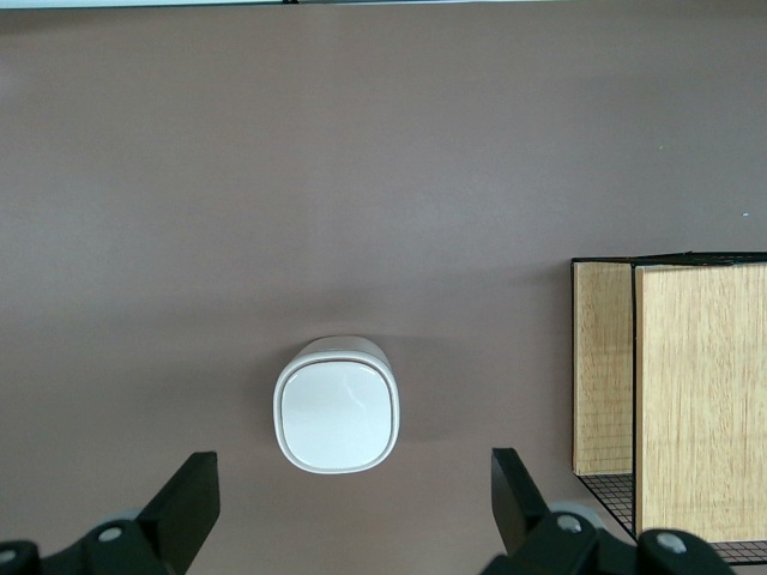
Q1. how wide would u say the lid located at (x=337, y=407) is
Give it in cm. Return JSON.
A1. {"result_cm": 12.9}

